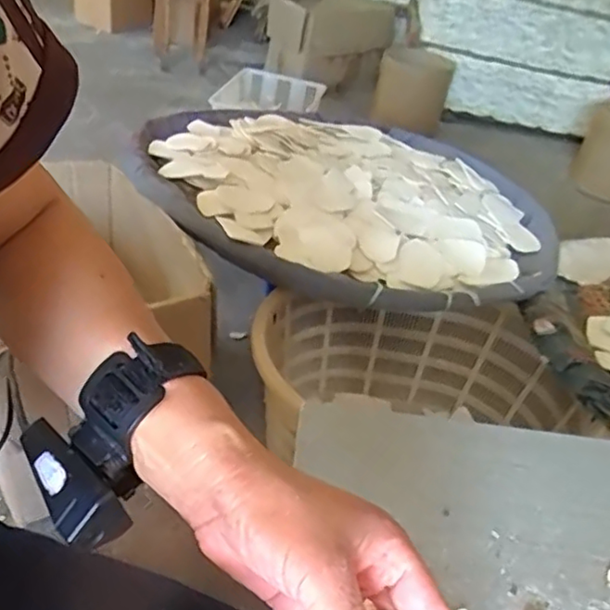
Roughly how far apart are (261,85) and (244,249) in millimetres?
1927

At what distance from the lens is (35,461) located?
300mm

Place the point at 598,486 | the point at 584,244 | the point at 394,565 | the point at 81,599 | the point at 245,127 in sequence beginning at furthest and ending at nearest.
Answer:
1. the point at 245,127
2. the point at 584,244
3. the point at 598,486
4. the point at 81,599
5. the point at 394,565

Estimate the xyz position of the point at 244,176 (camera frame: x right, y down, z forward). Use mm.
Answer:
(-129, -268, 1322)

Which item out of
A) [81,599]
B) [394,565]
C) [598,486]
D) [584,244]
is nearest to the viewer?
[394,565]

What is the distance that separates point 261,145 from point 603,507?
3.983 ft

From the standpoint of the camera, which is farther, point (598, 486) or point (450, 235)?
point (450, 235)

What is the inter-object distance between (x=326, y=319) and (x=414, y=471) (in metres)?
0.781

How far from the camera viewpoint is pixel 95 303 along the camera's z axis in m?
0.316

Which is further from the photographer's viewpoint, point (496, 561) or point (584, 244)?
point (584, 244)

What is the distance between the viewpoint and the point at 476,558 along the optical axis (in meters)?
0.414

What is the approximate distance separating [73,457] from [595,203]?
2.532 metres

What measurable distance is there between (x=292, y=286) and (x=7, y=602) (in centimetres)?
75.0

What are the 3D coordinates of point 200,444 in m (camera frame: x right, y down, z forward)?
(-0.046, 0.062, 0.272)

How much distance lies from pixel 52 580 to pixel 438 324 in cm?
99.7

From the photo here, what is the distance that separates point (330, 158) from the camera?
153.0 centimetres

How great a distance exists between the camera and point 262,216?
1.188 metres

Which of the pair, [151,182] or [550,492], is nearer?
[550,492]

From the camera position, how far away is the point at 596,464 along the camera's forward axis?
0.497 metres

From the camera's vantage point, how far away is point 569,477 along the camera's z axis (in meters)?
0.479

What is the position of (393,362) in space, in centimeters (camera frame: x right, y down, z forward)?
(18.2, 12.0, 129.7)

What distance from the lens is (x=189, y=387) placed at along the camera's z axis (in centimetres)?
29.0

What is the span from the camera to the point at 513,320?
3.908 feet
